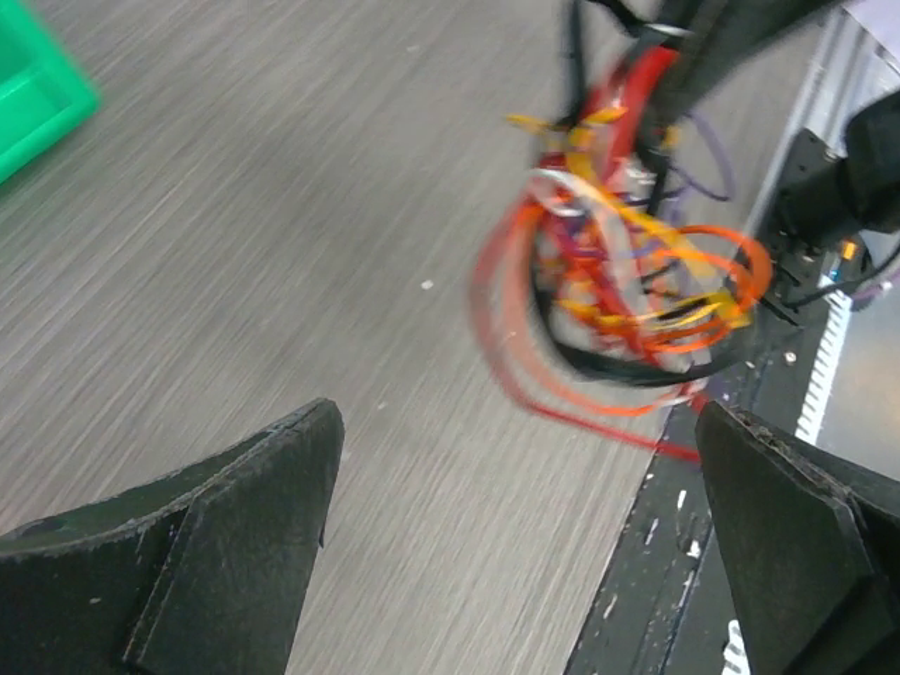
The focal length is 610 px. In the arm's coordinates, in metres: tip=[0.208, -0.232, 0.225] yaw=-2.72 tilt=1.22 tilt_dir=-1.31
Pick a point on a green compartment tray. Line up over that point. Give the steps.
Green compartment tray: pixel (20, 97)
Where the gripper would land: (375, 480)
Gap right in the picture ≈ -0.179 m
Gap up in the picture ≈ 0.159 m
Picture right, in the arm's axes = (cos(yaw), sin(yaw)) = (cos(-2.72), sin(-2.72)) = (-0.912, -0.409)
Picture up, in the arm's axes = (-sin(yaw), cos(yaw)) = (0.409, -0.912)
Move = gap right × picture right + gap up × picture up = -0.179 × (-0.912, -0.409) + 0.159 × (0.409, -0.912) = (0.228, -0.072) m
New position = tip + move = (0.208, -0.232) + (0.228, -0.072) = (0.436, -0.304) m
Distance to move = √(0.228² + (-0.072)²) = 0.239 m
Lined up before moving (within 0.02 m)? 0.239 ≥ 0.02, so no
